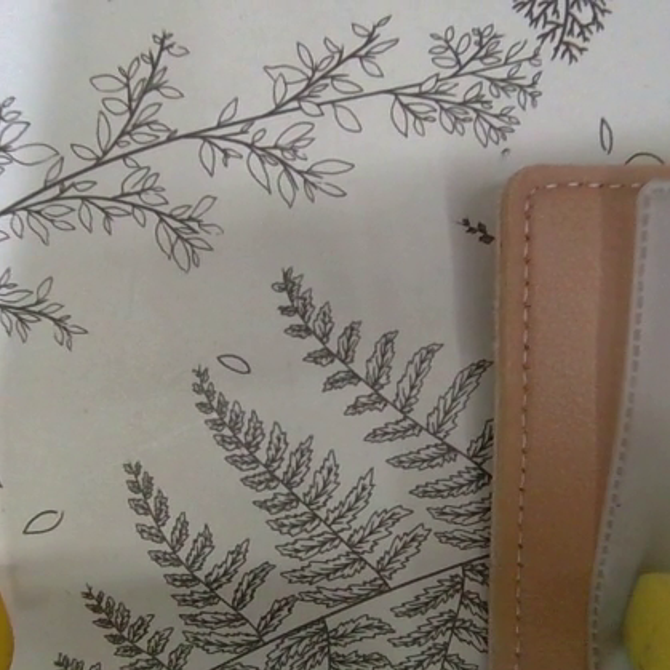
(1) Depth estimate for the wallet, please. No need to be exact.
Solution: Approx. 0.09 m.
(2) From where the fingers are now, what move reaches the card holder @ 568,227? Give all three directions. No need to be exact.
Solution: 0.04 m to the right, 0.05 m up, 0.02 m forward.
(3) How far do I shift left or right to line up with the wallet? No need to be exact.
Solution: 0.05 m to the right.
